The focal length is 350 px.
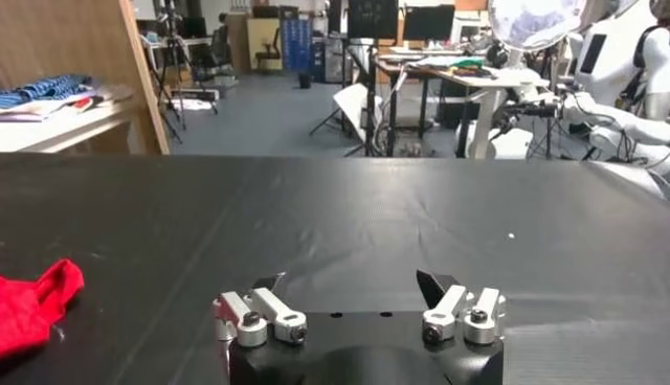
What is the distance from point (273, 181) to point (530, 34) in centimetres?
129.9

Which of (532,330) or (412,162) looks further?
(412,162)

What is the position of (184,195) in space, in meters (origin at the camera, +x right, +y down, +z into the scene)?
(-0.218, -0.004, 0.493)

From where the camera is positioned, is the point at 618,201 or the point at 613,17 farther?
the point at 613,17

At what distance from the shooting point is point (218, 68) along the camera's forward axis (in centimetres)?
563.0

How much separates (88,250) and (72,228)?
67mm

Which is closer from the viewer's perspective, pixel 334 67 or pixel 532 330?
pixel 532 330

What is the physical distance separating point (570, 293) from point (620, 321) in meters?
0.040

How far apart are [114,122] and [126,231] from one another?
2.716 ft

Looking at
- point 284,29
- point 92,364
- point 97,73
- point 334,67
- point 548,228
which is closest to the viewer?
point 92,364

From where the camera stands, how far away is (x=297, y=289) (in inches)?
12.67

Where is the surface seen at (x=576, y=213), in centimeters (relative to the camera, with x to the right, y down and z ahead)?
(31.0, 2.1, 44.3)

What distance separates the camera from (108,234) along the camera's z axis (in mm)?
403

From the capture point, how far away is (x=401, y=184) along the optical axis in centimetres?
51.8

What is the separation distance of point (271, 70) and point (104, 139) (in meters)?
6.240

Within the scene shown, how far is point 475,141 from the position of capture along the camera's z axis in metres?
1.625

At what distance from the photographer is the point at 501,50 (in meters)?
2.332

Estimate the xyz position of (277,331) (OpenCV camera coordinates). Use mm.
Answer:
(-26, 58, 150)

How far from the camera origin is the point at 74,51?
4.198ft

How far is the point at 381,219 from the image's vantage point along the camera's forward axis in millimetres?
433

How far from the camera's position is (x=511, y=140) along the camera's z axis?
100.96 inches

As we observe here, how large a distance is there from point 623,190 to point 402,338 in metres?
0.533

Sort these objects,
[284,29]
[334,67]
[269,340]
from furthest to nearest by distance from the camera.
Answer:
[284,29] → [334,67] → [269,340]
